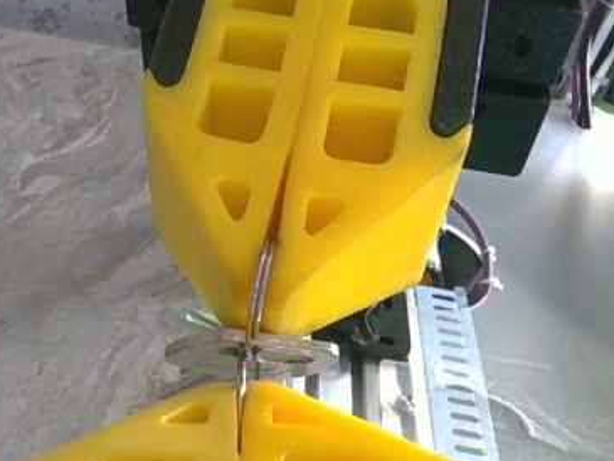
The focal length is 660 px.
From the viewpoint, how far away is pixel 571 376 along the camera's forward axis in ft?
1.562

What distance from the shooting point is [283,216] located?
0.093 metres

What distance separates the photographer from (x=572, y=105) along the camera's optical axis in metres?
0.734

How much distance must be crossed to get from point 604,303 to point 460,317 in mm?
123

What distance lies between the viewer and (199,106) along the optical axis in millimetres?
98

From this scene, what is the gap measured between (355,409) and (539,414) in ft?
0.393

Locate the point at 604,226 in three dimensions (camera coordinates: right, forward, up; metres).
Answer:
(0.256, 0.606, 0.005)

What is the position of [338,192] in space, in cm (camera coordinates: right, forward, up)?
(0.4, 9.5, 0.5)

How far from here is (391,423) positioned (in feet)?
1.372

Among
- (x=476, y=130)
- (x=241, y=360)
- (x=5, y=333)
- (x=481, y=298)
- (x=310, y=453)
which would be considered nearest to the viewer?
(x=310, y=453)

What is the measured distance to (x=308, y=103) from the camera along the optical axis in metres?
0.099

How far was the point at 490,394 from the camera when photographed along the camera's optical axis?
1.476 feet

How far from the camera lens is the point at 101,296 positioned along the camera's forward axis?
17.15 inches

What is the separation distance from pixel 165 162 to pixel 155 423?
0.038 m

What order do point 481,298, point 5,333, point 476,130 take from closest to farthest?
1. point 476,130
2. point 5,333
3. point 481,298

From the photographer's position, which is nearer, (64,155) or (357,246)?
(357,246)

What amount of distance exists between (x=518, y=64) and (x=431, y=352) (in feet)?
1.109

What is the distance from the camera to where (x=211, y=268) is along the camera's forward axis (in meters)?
0.097

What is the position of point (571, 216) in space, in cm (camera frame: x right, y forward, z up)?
(22.9, 60.7, 1.4)

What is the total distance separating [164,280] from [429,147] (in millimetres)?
381

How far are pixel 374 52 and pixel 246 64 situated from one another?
0.021 metres

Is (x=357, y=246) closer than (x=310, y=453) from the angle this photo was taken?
No

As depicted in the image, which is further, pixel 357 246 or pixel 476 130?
pixel 476 130
